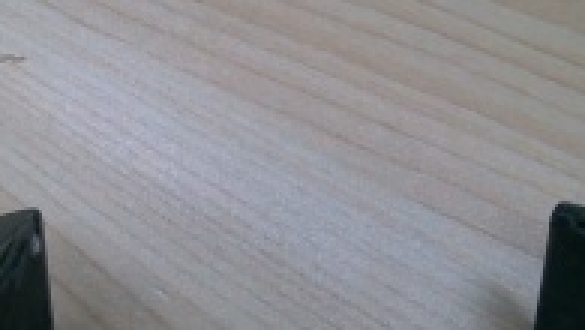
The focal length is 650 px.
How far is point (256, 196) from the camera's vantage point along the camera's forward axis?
11.7 centimetres

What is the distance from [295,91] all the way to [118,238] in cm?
4.4

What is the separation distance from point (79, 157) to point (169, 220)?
22 mm

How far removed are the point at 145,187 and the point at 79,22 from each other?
4.2 cm

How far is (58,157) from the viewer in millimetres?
118

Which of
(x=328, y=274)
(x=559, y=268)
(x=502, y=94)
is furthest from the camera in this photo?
(x=502, y=94)

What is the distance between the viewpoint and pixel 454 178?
0.121 meters

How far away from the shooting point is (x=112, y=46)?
132mm

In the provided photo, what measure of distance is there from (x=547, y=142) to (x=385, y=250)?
0.129 ft

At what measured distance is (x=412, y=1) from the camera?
0.143m

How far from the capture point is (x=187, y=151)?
0.120 metres

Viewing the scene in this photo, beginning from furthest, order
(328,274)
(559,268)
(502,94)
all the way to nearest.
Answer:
1. (502,94)
2. (328,274)
3. (559,268)

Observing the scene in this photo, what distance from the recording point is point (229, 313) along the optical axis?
10.6cm

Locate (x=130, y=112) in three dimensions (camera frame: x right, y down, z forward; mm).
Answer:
(-31, -10, 124)

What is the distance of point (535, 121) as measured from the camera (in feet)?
0.423

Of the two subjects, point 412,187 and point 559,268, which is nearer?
point 559,268

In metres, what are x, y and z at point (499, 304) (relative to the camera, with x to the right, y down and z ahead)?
(0.034, 0.023, 0.110)

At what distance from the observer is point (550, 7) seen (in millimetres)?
145

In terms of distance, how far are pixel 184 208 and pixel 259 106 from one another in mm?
26

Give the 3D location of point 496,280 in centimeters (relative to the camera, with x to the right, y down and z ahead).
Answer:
(3.4, 2.0, 11.2)

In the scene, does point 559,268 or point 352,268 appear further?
point 352,268

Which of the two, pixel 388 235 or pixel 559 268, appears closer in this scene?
pixel 559 268

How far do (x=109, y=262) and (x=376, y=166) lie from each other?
0.051 m
